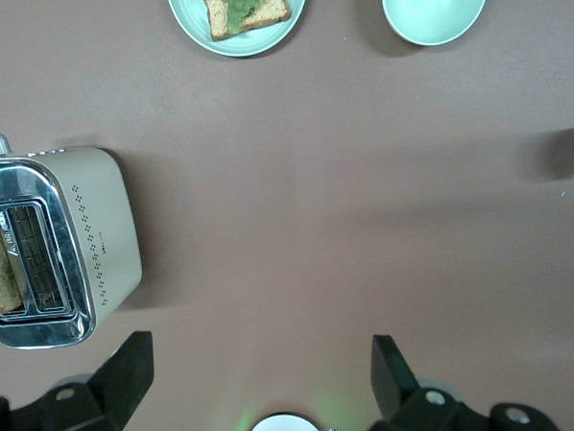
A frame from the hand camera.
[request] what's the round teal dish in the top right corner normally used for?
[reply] It's a bowl, normally used for holding or serving food.
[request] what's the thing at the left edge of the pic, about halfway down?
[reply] It's a white and chrome toaster.
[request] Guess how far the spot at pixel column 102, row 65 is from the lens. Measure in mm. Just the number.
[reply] 563
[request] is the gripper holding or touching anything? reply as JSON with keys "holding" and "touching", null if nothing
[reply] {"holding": null, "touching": null}
